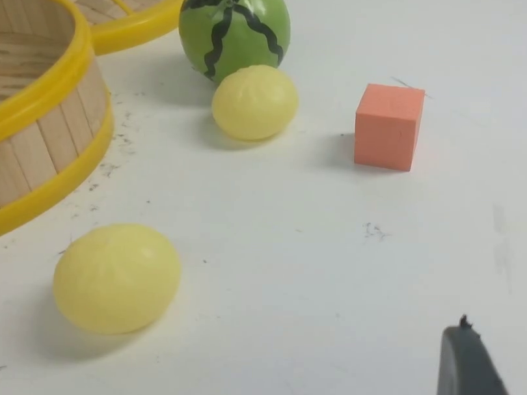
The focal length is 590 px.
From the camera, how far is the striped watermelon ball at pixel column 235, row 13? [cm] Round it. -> 36 cm
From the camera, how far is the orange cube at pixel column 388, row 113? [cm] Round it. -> 32 cm
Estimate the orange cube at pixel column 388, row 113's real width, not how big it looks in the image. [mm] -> 35 mm
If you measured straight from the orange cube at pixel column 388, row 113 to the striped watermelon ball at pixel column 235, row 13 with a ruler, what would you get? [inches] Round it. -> 5 in
